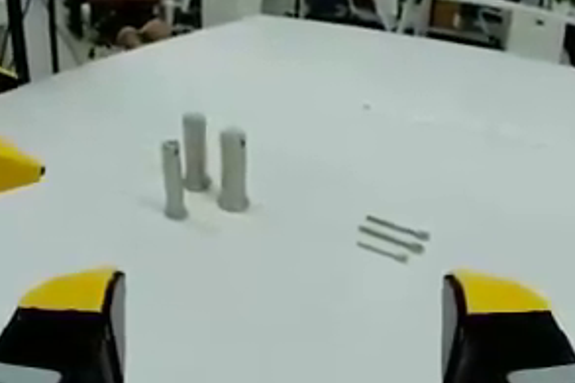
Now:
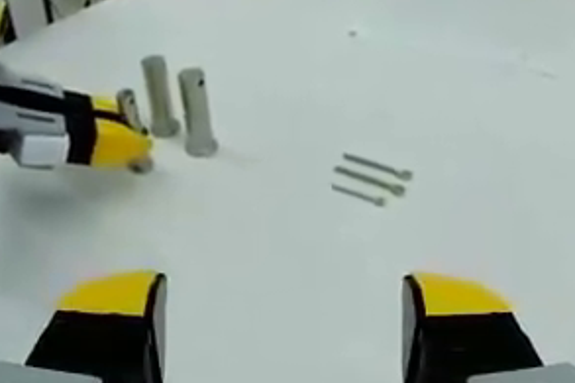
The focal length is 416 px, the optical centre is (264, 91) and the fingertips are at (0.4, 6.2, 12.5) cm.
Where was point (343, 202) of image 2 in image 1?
[366, 258]
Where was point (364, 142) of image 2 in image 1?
[382, 205]
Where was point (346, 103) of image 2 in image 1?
[364, 170]
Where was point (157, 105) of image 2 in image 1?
[193, 160]
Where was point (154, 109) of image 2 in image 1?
[188, 163]
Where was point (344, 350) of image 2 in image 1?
out of view
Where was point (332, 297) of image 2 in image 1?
[362, 340]
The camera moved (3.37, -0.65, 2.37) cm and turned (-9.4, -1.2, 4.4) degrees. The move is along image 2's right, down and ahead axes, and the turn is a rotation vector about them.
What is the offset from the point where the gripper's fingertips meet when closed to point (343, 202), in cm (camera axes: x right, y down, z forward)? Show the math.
Match in image 1: (366, 258)
Lens distortion: too large to triangulate
Depth: about 26.0 cm
Right of the camera: about 5.1 cm
Down from the camera: about 7.2 cm
Offset = (right, down, depth) - fingertips = (5.1, 7.2, 26.0) - (0.4, 6.2, 12.5) = (4.7, 1.0, 13.5) cm
Between the fingers? no
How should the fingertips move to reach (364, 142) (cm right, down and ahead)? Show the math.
Match in image 1: (382, 205)
Lens distortion: too large to triangulate
Depth: about 31.8 cm
Right of the camera: about 7.8 cm
Down from the camera: about 4.0 cm
Offset = (right, down, depth) - fingertips = (7.8, 4.0, 31.8) - (0.4, 6.2, 12.5) = (7.4, -2.2, 19.3) cm
Between the fingers? no
